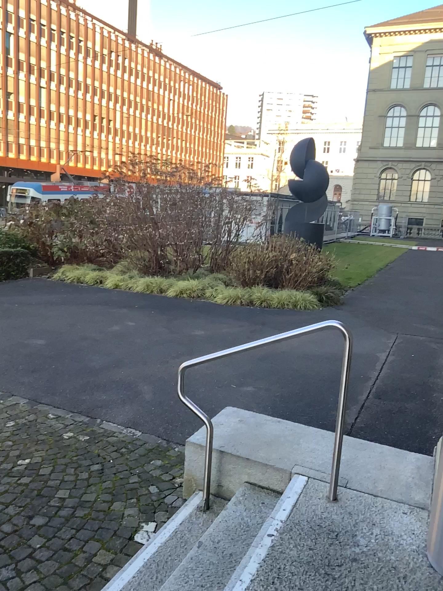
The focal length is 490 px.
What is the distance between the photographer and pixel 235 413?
3703 millimetres

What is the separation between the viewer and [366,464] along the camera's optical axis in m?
3.08

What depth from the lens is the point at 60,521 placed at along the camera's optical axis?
9.78 ft

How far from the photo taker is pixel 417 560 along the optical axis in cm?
223

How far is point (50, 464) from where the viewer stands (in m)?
3.61

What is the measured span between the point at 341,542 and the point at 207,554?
65 cm

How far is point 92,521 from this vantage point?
2.99m

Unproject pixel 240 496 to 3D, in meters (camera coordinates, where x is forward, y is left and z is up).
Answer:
(2.92, -0.12, -1.23)

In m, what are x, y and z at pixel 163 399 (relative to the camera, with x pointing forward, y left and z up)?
(4.89, 0.57, -1.10)

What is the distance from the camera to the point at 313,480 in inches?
112

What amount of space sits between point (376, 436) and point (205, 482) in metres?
2.02

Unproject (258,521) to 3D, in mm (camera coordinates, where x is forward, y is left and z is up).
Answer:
(2627, -202, -1244)

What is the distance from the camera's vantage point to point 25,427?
4168 mm

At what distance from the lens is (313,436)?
11.2 ft
